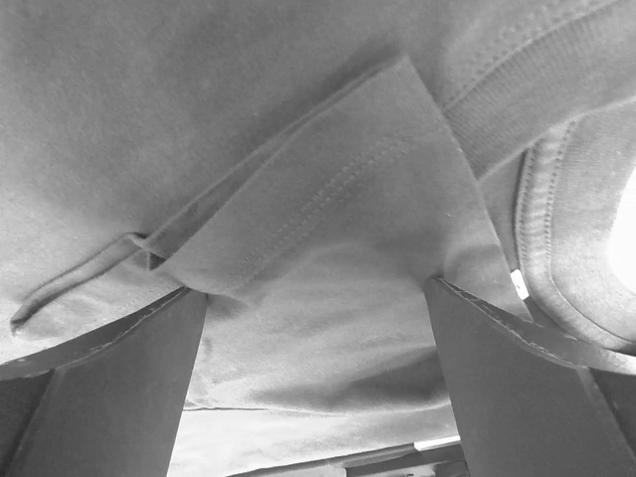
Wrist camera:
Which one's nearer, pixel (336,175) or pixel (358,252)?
Pixel (336,175).
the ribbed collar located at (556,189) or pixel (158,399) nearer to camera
Pixel (158,399).
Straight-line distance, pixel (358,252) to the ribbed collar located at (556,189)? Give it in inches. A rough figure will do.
About 3 inches.
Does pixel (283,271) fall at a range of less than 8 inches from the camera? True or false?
True.
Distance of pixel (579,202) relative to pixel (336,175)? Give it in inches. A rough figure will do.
About 4 inches.
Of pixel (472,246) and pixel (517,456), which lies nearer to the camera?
Pixel (517,456).
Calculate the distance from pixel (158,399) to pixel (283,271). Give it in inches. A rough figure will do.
About 2 inches.
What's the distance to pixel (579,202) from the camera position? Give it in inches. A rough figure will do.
About 6 inches.
